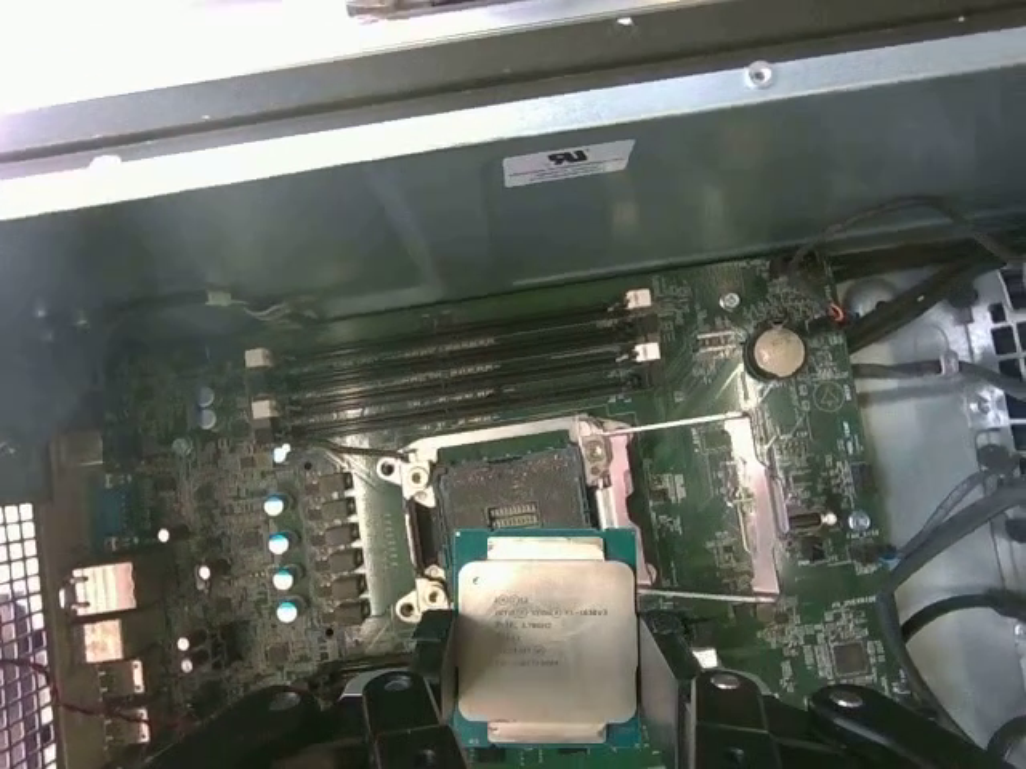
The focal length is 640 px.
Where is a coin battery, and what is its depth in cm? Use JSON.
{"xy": [773, 346], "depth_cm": 25.0}
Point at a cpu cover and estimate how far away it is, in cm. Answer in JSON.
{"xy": [754, 510], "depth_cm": 25.0}
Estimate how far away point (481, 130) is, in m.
0.11
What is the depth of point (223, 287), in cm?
20.7
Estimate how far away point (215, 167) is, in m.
0.11
